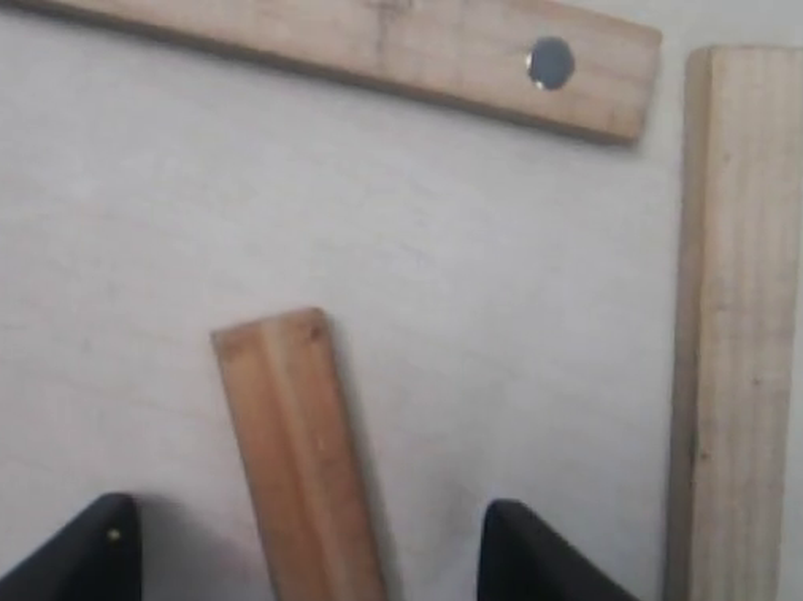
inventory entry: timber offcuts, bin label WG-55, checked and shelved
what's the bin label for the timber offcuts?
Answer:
the bin label is WG-55.
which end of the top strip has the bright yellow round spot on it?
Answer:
the round spot is dark grey rather than yellow, and it's near the right end of the strip.
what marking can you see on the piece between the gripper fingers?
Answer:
it has a lighter streak running along its length.
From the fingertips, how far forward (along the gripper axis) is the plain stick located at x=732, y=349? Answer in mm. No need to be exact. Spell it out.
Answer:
twenty-eight millimetres
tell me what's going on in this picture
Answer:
three pieces of wood are lying on a pale surface, one across the top, one down the right side and one at the bottom between two dark gripper fingers. the top one has a round dark spot near its end. the picture is a bit blurry.
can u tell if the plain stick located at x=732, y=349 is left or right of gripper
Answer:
right
